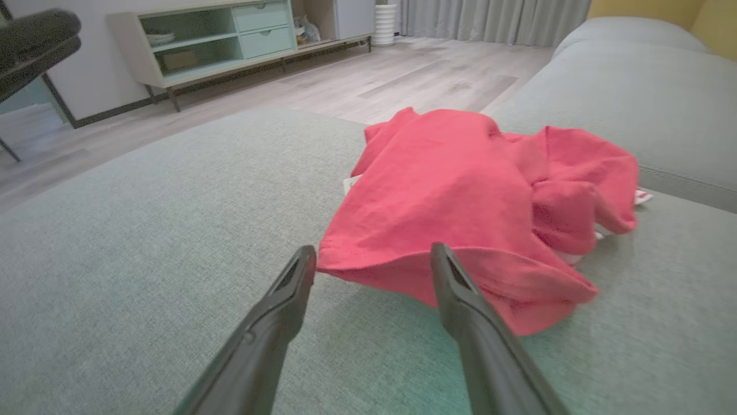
farther of pixel <486, 312> and pixel <84, 132> - Pixel <84, 132>
larger camera distance pixel <145, 85> or pixel <467, 38> - Pixel <467, 38>
pixel <311, 33> range from camera - 8 ft
pixel <440, 48> range from camera - 9 ft
